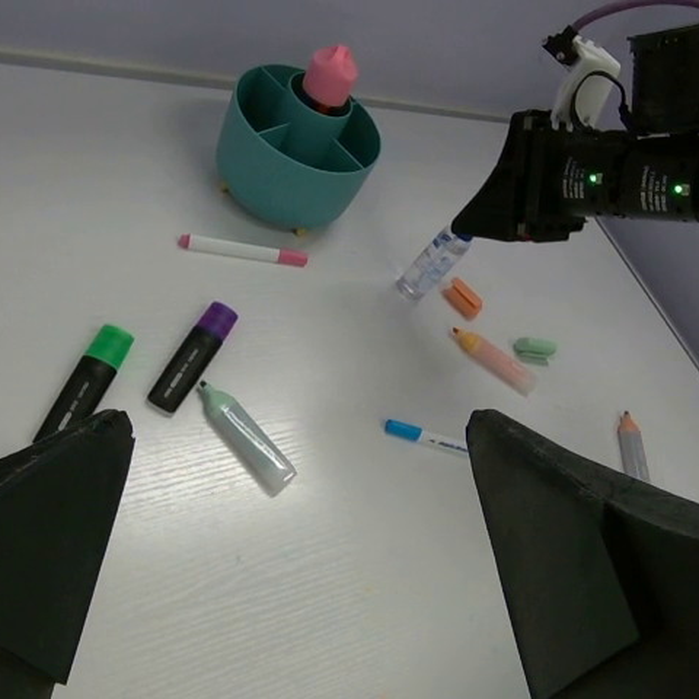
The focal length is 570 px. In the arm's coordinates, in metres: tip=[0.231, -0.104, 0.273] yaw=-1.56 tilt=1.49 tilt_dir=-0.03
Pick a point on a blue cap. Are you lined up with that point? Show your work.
Blue cap: pixel (395, 428)
Where the gripper would land if it went straight down: (152, 605)
Error right in the image: about 0.182 m
Error up in the image: about 0.153 m
Image right, in the arm's axes = (cos(yaw), sin(yaw)) = (cos(-1.56), sin(-1.56)) = (0.011, -1.000)
Image up, in the arm's axes = (-sin(yaw), cos(yaw)) = (1.000, 0.011)
Move = error right * image right + error up * image up = 0.182 * (0.011, -1.000) + 0.153 * (1.000, 0.011) = (0.155, -0.180) m
Goal = tip + move = (0.231, -0.104) + (0.155, -0.180) = (0.386, -0.284) m
Length of the move = sqrt(0.155^2 + (-0.180)^2) = 0.238 m
Lined up (within 0.02 m)? 0.238 >= 0.02, so no
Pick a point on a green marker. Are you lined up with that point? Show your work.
Green marker: pixel (98, 367)
Where the gripper would land if it went straight down: (152, 605)
Error right in the image: about -0.062 m
Error up in the image: about 0.150 m
Image right, in the arm's axes = (cos(yaw), sin(yaw)) = (cos(-1.56), sin(-1.56)) = (0.011, -1.000)
Image up, in the arm's axes = (-sin(yaw), cos(yaw)) = (1.000, 0.011)
Move = error right * image right + error up * image up = -0.062 * (0.011, -1.000) + 0.150 * (1.000, 0.011) = (0.149, 0.064) m
Goal = tip + move = (0.231, -0.104) + (0.149, 0.064) = (0.380, -0.040) m
Length of the move = sqrt(0.149^2 + 0.064^2) = 0.162 m
Lined up (within 0.02 m)? 0.162 >= 0.02, so no
